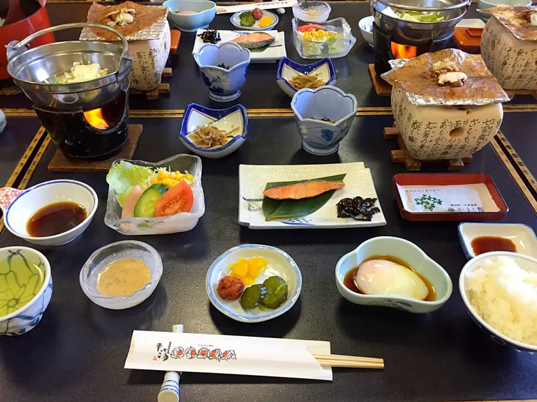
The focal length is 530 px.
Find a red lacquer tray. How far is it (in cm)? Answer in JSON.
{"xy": [449, 182], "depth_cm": 69.1}
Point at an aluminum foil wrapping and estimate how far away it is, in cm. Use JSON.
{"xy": [444, 97], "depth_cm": 65.4}
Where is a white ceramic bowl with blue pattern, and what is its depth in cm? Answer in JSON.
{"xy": [404, 255], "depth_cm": 59.1}
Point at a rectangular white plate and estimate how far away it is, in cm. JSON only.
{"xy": [304, 172], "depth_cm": 70.9}
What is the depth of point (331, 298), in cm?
58.5
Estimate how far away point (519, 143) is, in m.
0.769
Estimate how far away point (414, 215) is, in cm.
64.2
